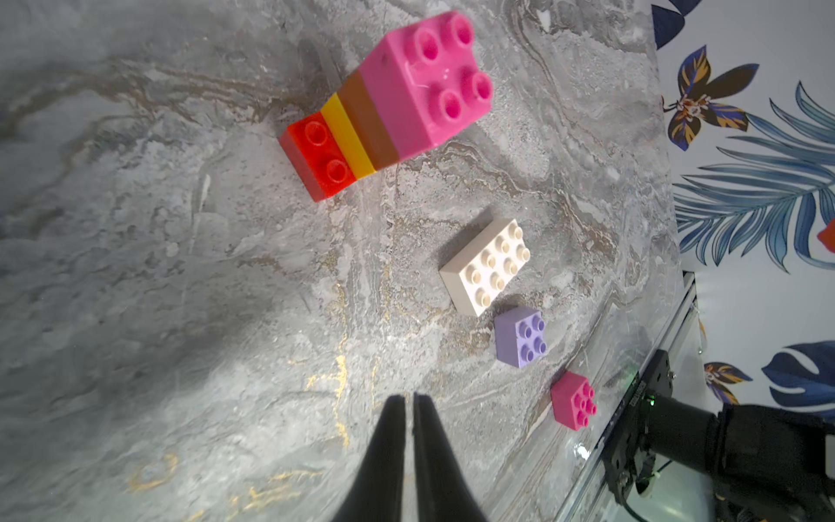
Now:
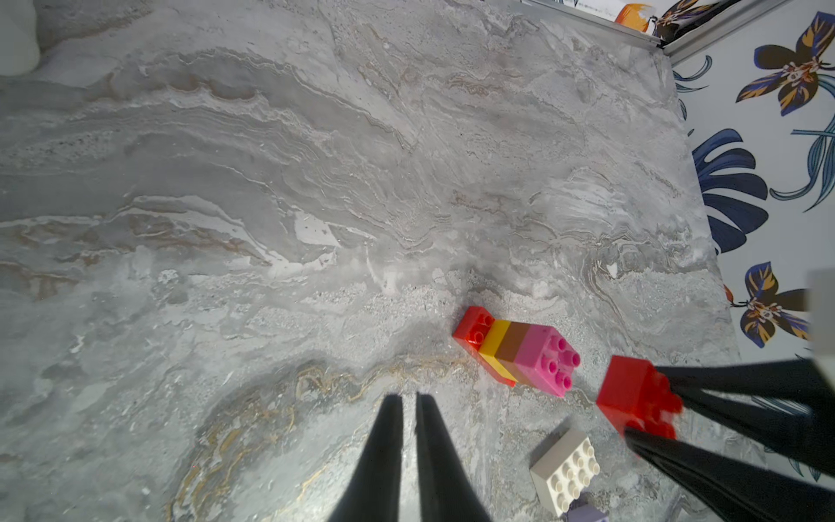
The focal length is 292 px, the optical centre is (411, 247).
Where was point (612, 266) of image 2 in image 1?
[544, 14]
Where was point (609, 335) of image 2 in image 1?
[540, 107]
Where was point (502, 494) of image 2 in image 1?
[398, 304]
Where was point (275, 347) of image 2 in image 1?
out of view
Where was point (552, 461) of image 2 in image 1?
[469, 252]
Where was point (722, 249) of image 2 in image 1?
[658, 44]
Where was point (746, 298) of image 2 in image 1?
[677, 98]
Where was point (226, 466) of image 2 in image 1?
out of view
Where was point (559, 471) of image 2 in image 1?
[476, 260]
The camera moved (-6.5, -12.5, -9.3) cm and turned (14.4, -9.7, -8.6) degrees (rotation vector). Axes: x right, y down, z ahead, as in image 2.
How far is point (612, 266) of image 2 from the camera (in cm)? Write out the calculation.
Same point in image 1: (544, 14)
Lens distortion: small, but non-square pixels can throw off triangulation
Estimated depth ≈ 36.2 cm
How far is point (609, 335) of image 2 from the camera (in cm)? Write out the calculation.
Same point in image 1: (540, 107)
Lens distortion: small, but non-square pixels can throw off triangulation
Estimated depth ≈ 34.0 cm
